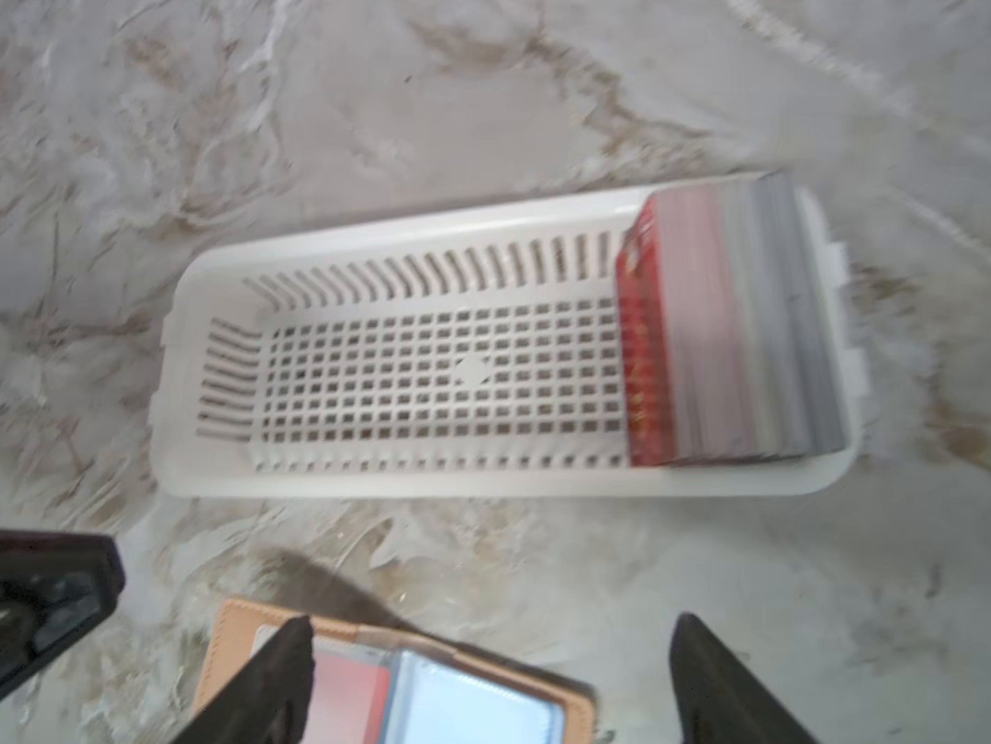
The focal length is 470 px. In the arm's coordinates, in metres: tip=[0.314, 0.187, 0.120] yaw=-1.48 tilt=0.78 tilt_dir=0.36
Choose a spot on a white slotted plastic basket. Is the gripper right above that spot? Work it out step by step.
White slotted plastic basket: pixel (397, 358)
Spot straight below the gripper: (558, 582)
Gap right in the image: about -0.074 m
Gap up in the image: about 0.093 m
Image right, in the arm's axes = (cos(yaw), sin(yaw)) = (cos(-1.48), sin(-1.48)) = (0.091, -0.996)
Image up, in the arm's axes = (-sin(yaw), cos(yaw)) = (0.996, 0.091)
Move = gap right * image right + gap up * image up = -0.074 * (0.091, -0.996) + 0.093 * (0.996, 0.091) = (0.086, 0.082) m
New position = tip + move = (0.314, 0.187) + (0.086, 0.082) = (0.400, 0.269) m
Length of the move = sqrt(0.086^2 + 0.082^2) = 0.119 m
Lined up (within 0.02 m)? 0.119 >= 0.02, so no
